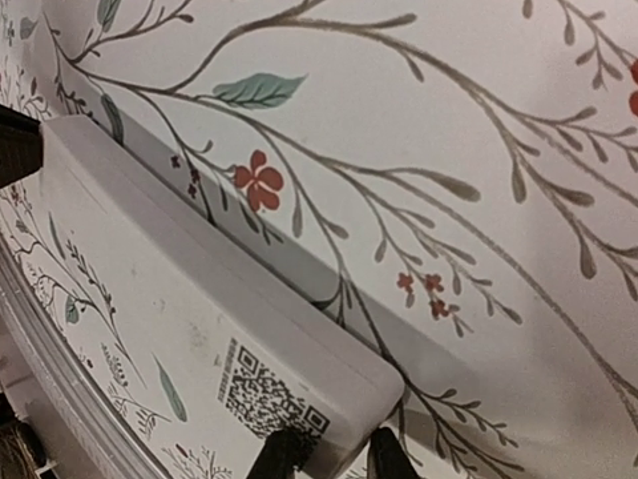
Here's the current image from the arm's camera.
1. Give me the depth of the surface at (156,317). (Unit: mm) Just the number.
117
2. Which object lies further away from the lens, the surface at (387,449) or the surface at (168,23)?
surface at (168,23)
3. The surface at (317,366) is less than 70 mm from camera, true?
no
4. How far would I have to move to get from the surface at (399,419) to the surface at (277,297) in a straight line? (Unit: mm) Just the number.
41
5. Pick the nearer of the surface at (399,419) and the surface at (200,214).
surface at (399,419)
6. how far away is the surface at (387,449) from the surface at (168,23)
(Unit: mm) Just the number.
119
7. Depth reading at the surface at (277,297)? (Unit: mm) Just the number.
102
